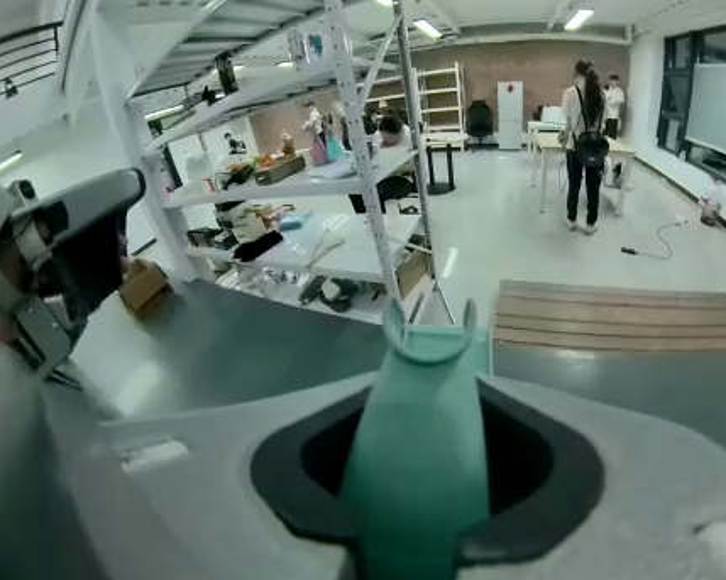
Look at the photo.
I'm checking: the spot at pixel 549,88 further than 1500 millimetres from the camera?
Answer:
Yes.
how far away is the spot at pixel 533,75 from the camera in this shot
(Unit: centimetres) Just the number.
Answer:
338.7
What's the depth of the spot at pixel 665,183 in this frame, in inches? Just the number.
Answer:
80.0
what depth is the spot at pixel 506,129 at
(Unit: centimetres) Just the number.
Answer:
431.3
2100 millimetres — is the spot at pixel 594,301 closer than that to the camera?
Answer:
Yes.
